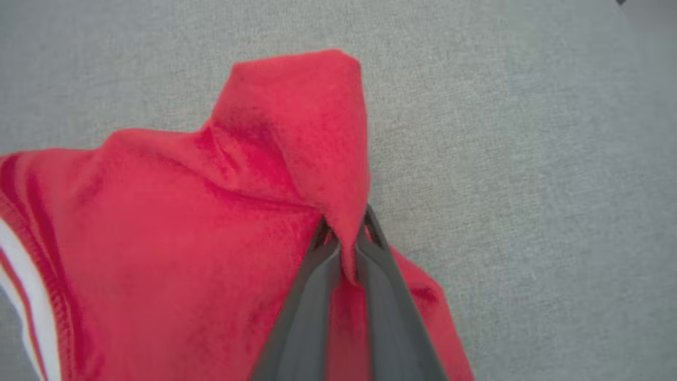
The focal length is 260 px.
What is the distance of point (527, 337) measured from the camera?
136 mm

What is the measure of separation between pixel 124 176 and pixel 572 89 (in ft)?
0.910

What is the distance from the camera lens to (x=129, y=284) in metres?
0.131

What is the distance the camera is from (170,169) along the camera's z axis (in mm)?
144

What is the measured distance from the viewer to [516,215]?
0.146 m

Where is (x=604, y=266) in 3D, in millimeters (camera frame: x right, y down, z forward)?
(150, 43, 140)

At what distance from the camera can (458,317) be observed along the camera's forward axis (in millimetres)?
138

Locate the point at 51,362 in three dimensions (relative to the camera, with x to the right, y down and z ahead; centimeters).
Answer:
(-16.0, 9.7, 13.5)

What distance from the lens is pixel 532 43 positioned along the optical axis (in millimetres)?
172

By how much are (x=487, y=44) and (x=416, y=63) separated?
0.052 m

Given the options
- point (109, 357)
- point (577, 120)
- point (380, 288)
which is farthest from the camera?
point (577, 120)

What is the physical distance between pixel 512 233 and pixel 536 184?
0.110 feet

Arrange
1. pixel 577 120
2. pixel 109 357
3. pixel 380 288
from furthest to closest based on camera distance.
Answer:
pixel 577 120 → pixel 109 357 → pixel 380 288

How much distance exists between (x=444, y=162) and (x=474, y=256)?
0.181 ft

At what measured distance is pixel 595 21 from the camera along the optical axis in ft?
0.587

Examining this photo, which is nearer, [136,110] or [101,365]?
[101,365]

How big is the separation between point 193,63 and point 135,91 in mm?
42

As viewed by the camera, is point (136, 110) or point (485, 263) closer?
point (485, 263)

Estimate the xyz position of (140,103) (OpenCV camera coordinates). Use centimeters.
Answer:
(-12.8, -5.6, 16.7)

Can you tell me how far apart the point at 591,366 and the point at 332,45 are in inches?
9.48

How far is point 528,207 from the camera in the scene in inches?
5.79

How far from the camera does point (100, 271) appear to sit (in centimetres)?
13.6

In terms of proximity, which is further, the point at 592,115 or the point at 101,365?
the point at 592,115
